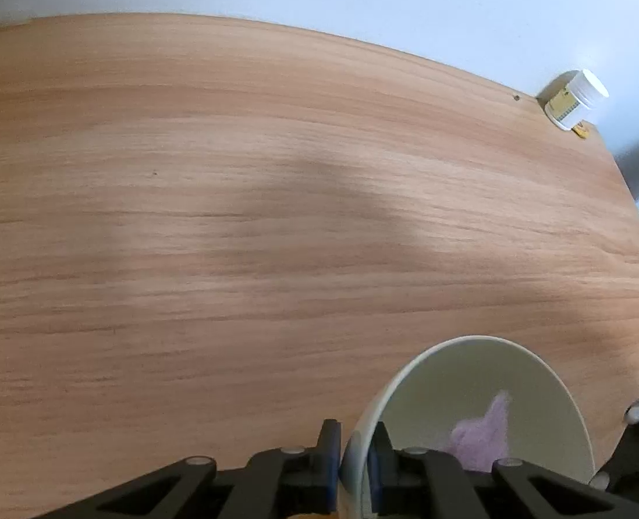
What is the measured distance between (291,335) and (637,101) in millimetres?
526

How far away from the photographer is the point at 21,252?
0.175m

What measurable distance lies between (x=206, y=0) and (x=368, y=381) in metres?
0.290

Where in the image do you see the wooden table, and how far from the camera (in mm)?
(179, 216), 212 mm

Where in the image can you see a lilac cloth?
(482, 432)

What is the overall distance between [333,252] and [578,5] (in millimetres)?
338

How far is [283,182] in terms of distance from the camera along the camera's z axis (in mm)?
243

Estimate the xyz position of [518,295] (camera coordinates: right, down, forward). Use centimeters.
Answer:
(13.2, 2.2, 27.1)

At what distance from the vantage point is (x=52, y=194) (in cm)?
19.3

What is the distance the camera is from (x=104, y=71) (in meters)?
0.238

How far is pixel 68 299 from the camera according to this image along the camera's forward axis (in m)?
0.174

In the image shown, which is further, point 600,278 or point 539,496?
point 600,278

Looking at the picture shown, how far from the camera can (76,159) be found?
206 mm

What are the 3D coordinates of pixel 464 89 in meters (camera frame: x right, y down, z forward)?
(0.128, -0.160, 0.366)

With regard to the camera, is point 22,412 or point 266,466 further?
point 22,412

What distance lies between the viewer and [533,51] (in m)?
0.362

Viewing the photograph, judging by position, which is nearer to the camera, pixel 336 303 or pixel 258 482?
pixel 258 482

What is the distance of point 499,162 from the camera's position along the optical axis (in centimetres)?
33.1

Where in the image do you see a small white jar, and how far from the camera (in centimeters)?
(576, 98), 37.6 centimeters

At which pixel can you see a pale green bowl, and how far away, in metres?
(477, 391), 0.163 metres

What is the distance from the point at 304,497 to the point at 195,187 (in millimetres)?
173
